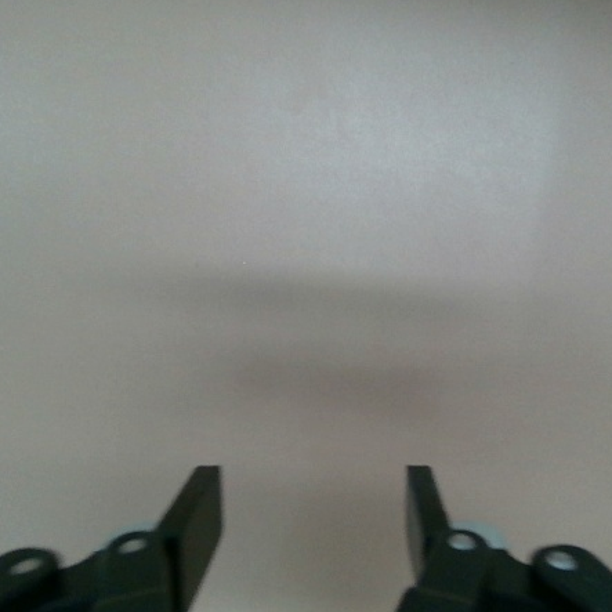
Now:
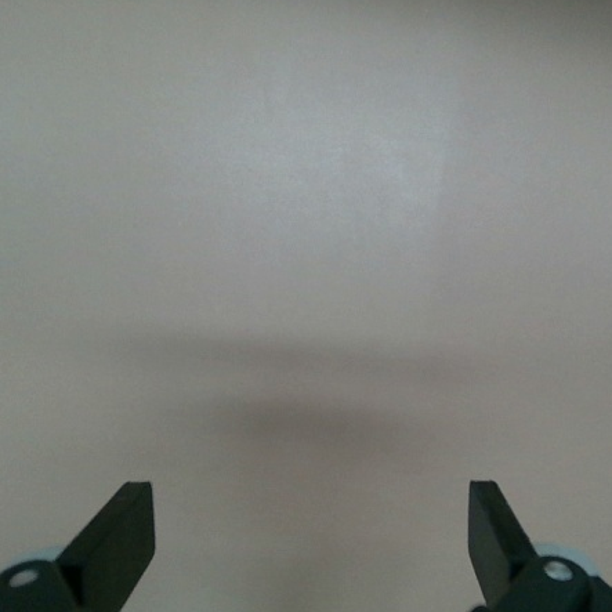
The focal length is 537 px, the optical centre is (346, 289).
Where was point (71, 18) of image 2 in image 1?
[124, 42]
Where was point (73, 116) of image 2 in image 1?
[130, 151]
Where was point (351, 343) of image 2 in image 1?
[435, 395]
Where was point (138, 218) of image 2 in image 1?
[202, 262]
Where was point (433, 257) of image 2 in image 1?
[529, 302]
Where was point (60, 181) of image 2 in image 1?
[117, 222]
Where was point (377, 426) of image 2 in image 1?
[462, 482]
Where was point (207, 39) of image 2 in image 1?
[275, 60]
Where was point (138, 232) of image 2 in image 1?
[202, 277]
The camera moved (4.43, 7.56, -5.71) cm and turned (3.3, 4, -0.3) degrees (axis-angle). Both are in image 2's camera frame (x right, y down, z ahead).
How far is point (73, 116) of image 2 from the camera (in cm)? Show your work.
Match in image 1: (130, 151)
Lens distortion: small
Corrected for the turn = (130, 151) rotated by (-3.3, -4, 0.3) degrees = (89, 179)
Parallax in y = 179 - 116 = 63 px
Pixels from centre = 179 - 289 = -110 px
Depth = (focal length * move down - pixels from centre * move ahead) / parallax = (537 * 7.56 - (-110) * (-5.71)) / 63 = (4059.72 - 628.1) / 63 = 3431.62 / 63 = 54.5 cm
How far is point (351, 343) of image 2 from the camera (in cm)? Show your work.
Match in image 1: (435, 395)
Lens distortion: small
Corrected for the turn = (435, 395) rotated by (-3.3, -4, 0.3) degrees = (397, 427)
Parallax in y = 427 - 343 = 84 px
Pixels from centre = 427 - 289 = 138 px
Depth = (focal length * move down - pixels from centre * move ahead) / parallax = (537 * 7.56 - 138 * (-5.71)) / 84 = (4059.72 - (-787.98)) / 84 = 4847.7 / 84 = 57.7 cm
